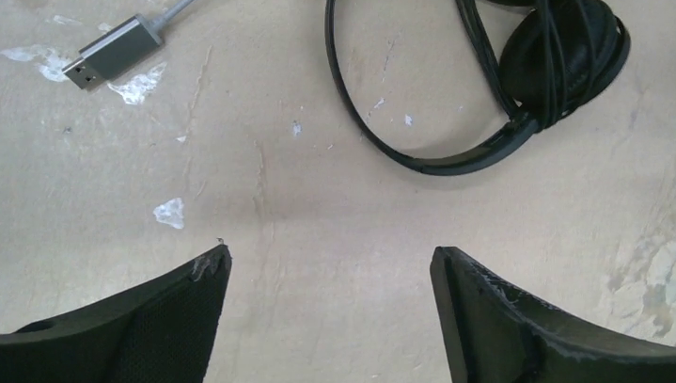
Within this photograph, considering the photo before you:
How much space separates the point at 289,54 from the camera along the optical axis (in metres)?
0.237

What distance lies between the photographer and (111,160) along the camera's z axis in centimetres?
22.2

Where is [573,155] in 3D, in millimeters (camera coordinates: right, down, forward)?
(175, -26, 287)

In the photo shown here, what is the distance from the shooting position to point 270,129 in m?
0.239

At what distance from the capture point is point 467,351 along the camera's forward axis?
0.121 m

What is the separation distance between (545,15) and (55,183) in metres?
0.271

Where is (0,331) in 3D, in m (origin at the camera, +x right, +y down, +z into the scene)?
(-0.174, 0.072, 0.218)

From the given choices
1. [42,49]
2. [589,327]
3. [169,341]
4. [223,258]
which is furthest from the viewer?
[42,49]

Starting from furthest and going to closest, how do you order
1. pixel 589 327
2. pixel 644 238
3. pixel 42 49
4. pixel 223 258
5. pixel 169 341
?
pixel 644 238 > pixel 42 49 > pixel 223 258 > pixel 169 341 > pixel 589 327

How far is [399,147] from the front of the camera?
10.12 inches

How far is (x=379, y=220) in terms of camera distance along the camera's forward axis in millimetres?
259

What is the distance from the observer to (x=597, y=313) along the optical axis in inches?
12.02

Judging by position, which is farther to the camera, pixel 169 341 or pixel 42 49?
pixel 42 49

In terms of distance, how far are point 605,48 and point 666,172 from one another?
17.1 cm

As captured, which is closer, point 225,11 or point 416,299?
point 225,11

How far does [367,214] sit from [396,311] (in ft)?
0.225

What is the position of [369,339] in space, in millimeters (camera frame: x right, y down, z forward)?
(21, 97, 264)

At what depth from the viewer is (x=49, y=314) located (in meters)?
0.222

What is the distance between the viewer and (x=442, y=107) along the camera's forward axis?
10.29 inches

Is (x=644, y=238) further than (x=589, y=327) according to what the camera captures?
Yes

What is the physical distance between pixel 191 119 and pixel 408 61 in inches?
5.34

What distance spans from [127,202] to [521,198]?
0.251 metres

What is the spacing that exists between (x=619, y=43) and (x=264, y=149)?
0.686 ft
